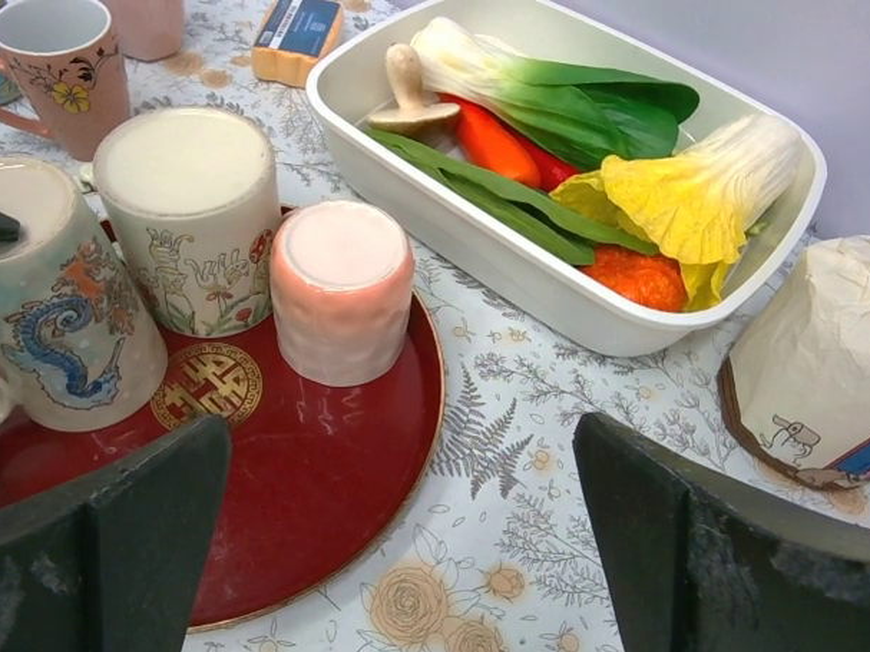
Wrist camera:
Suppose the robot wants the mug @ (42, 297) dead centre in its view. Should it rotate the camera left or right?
left
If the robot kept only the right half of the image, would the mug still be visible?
no
